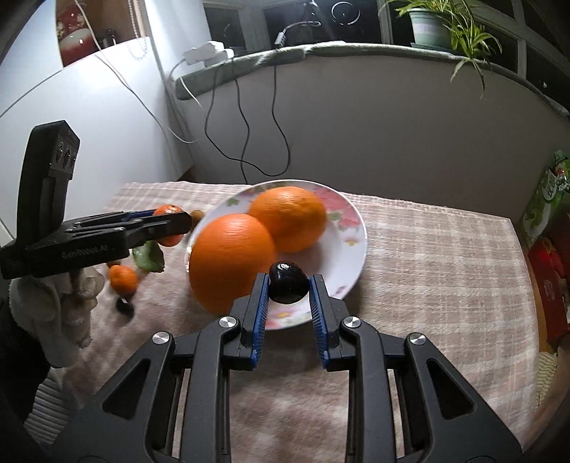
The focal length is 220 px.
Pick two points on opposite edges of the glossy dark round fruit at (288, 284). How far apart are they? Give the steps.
Real size ≈ 2.4 cm
Edges: (288, 304), (290, 262)
Apparent size = √((290 − 288)² + (304 − 262)²) = 42 px
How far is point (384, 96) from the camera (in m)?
0.39
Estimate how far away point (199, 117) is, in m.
0.58
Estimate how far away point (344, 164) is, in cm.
55.6
